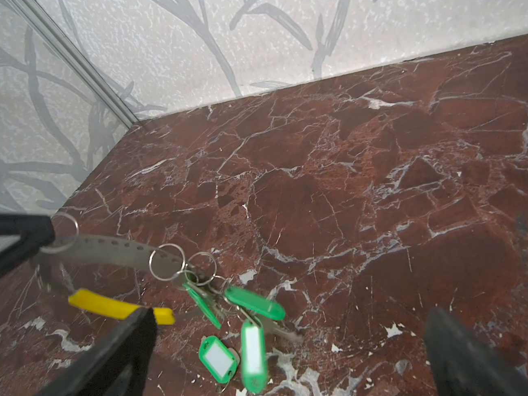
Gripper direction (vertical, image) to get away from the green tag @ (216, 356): up.
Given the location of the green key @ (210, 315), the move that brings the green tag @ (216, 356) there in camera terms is 0.004 meters to the left, 0.038 meters up and 0.003 meters back.
